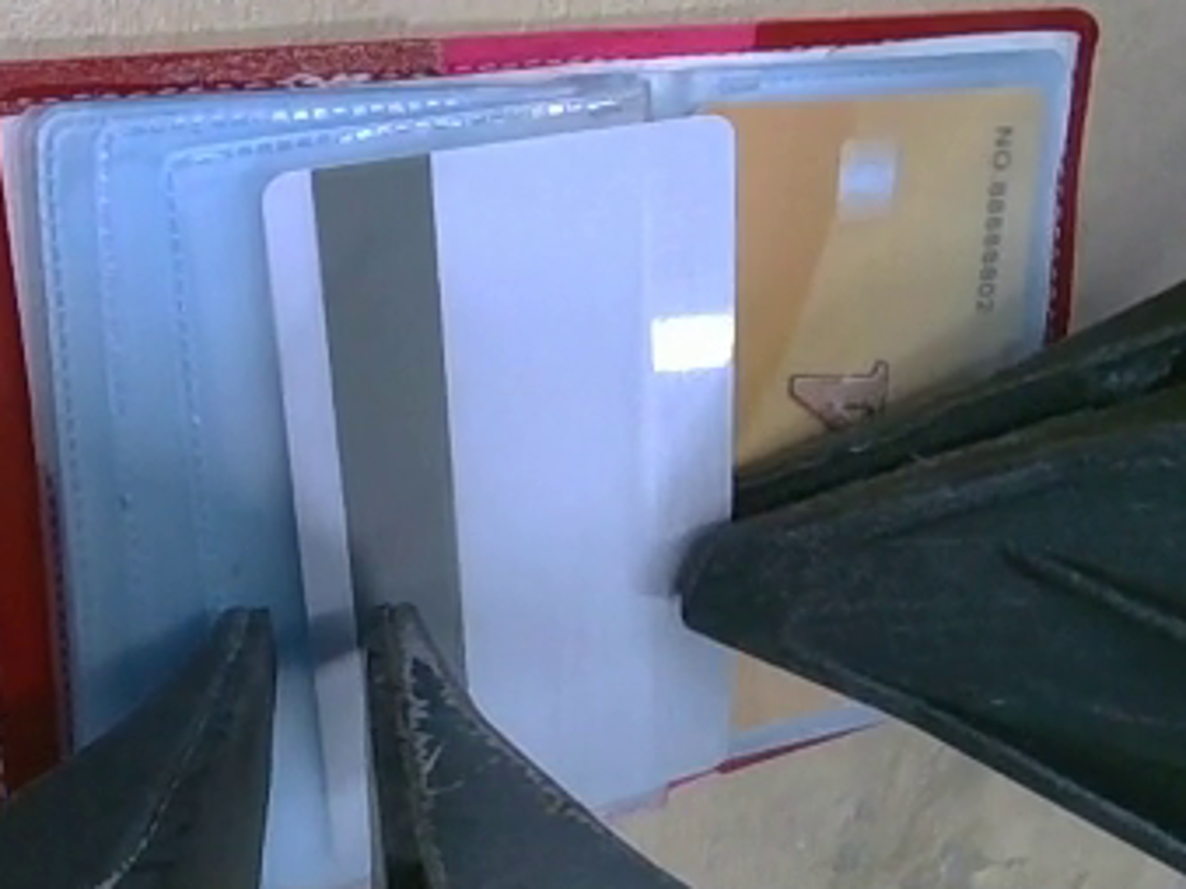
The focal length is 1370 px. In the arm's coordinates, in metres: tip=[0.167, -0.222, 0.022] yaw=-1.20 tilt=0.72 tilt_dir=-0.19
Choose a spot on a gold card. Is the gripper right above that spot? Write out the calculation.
Gold card: at (900, 218)
Going straight down, the gripper lands at: (309, 630)
Error right in the picture ≈ 0.081 m
Error up in the picture ≈ 0.043 m
Picture right, in the arm's axes = (cos(yaw), sin(yaw)) = (cos(-1.20), sin(-1.20)) = (0.362, -0.932)
Picture up, in the arm's axes = (-sin(yaw), cos(yaw)) = (0.932, 0.362)
Move = error right × picture right + error up × picture up = 0.081 × (0.362, -0.932) + 0.043 × (0.932, 0.362) = (0.069, -0.060) m
New position = tip + move = (0.167, -0.222) + (0.069, -0.060) = (0.236, -0.282) m
Length of the move = √(0.069² + (-0.060)²) = 0.091 m
Lined up (within 0.02 m)? 0.091 ≥ 0.02, so no
